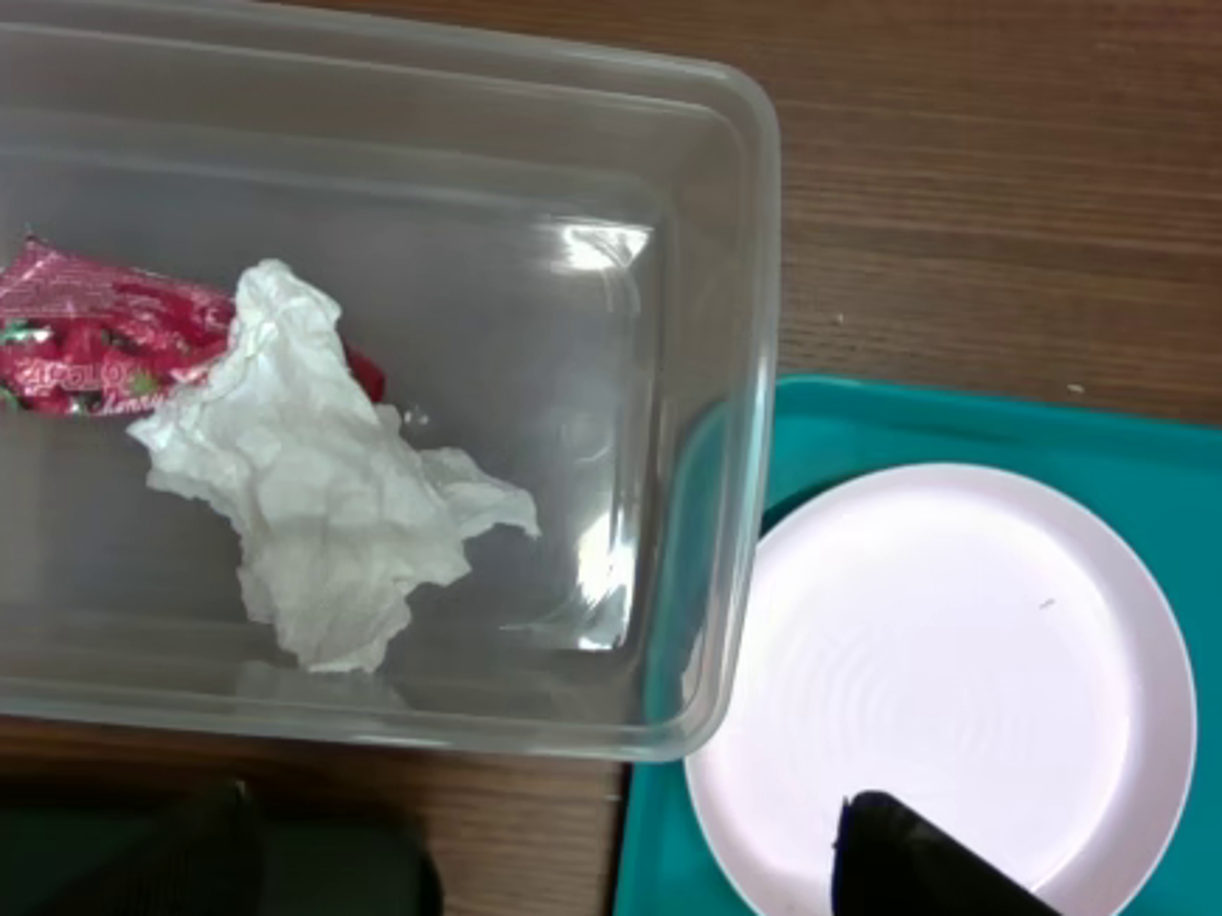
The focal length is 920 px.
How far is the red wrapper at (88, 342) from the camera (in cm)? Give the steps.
True size ≈ 5.0 cm
Opposite edges: (68, 412), (111, 264)
Apparent size = √((111 - 68)² + (412 - 264)²) = 154 px
Depth = focal length × true size / apparent size = 920 × 5.0 / 154 = 29.9 cm
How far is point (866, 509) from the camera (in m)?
0.331
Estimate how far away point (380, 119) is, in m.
0.284
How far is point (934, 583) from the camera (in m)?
0.341
